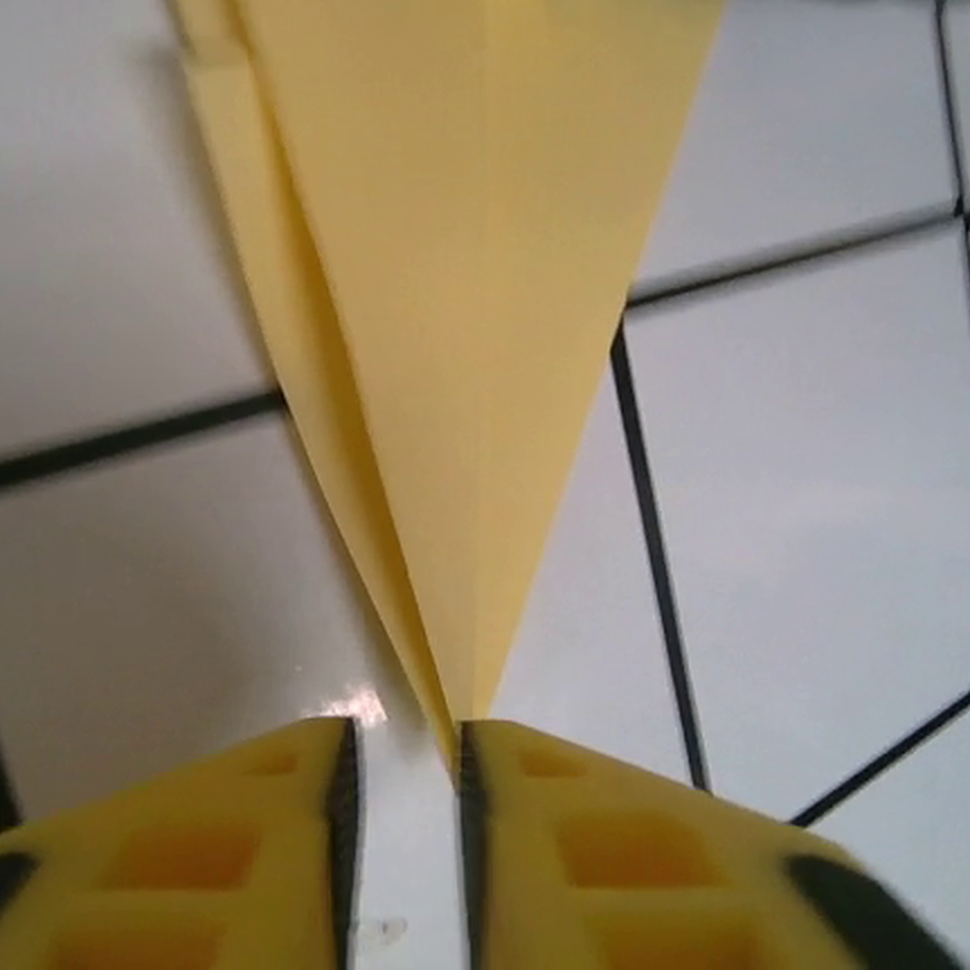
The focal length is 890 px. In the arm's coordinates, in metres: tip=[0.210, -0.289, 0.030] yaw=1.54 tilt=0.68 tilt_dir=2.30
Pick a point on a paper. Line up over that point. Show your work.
Paper: pixel (442, 93)
Going straight down, the gripper lands at: (311, 698)
Gap right in the picture ≈ 0.020 m
Gap up in the picture ≈ 0.082 m
Picture right, in the arm's axes = (cos(yaw), sin(yaw)) = (cos(1.54), sin(1.54)) = (0.031, 1.000)
Picture up, in the arm's axes = (-sin(yaw), cos(yaw)) = (-1.000, 0.031)
Move = gap right × picture right + gap up × picture up = 0.020 × (0.031, 1.000) + 0.082 × (-1.000, 0.031) = (-0.081, 0.023) m
Target = tip + move = (0.210, -0.289) + (-0.081, 0.023) = (0.129, -0.266) m
Distance to move = √((-0.081)² + 0.023²) = 0.084 m
Already lined up (within 0.02 m)? 0.084 ≥ 0.02, so no
